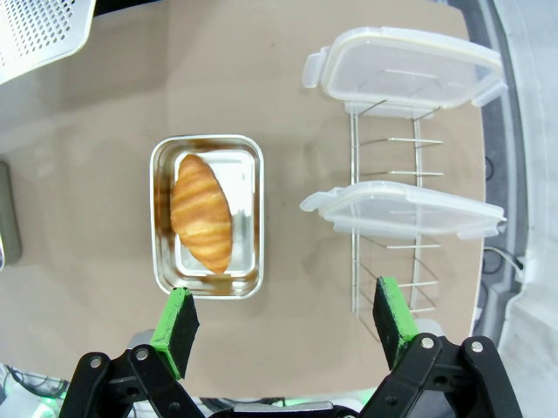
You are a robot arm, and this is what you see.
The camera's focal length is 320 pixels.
1. Ignore everything else; how wide is the golden croissant in cm?
approximately 6.8 cm
2. length the golden croissant please
Use cm.
approximately 12.5 cm
